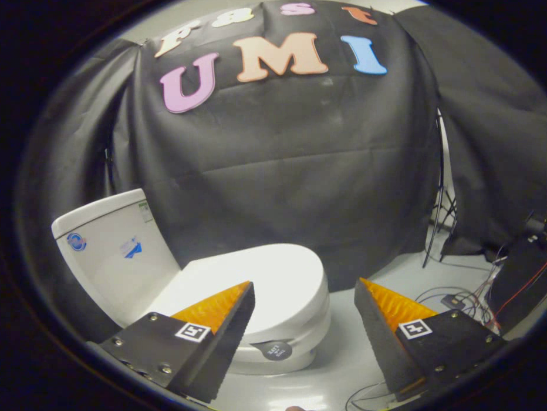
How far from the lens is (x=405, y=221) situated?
719mm

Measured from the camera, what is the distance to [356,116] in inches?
24.14

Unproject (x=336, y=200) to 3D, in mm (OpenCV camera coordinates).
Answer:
(239, -22, 704)

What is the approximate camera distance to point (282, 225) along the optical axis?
2.515ft

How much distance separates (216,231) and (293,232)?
1.100ft

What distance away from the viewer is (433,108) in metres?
0.524

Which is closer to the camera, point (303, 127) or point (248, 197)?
point (303, 127)

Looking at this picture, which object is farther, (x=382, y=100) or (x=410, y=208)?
(x=410, y=208)

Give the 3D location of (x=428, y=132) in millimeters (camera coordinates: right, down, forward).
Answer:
(645, -378, 570)

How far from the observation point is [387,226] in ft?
2.339

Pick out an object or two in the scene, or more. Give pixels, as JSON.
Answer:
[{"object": "tank", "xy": [114, 251]}, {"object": "toilet", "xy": [283, 285]}, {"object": "black box", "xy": [531, 274]}, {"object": "floor", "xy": [349, 368]}]

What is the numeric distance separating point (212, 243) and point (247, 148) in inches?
19.54

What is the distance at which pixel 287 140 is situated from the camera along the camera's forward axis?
2.233 feet

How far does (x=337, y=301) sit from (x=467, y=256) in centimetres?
76.6

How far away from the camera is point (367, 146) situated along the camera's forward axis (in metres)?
0.631

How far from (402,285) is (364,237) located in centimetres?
32.1

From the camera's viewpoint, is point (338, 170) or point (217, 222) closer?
point (338, 170)

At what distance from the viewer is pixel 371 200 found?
2.252 ft
